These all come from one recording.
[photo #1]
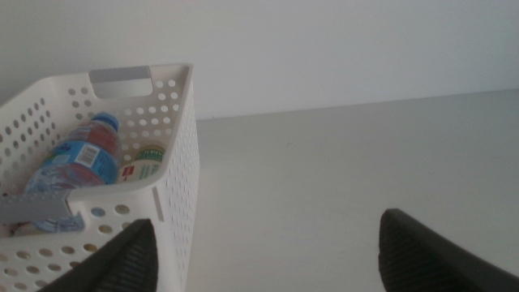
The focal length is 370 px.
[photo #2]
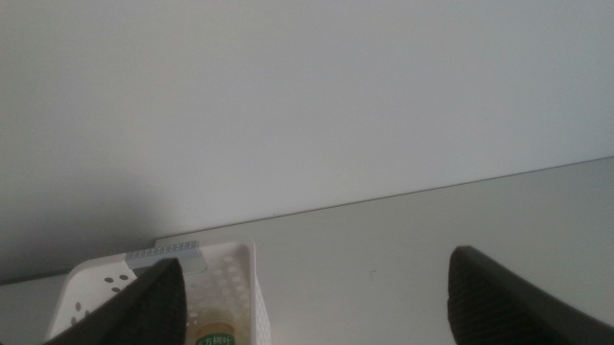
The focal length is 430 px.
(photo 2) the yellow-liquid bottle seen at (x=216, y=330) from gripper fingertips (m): 0.39
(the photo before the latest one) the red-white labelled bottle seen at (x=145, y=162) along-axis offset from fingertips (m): 0.30
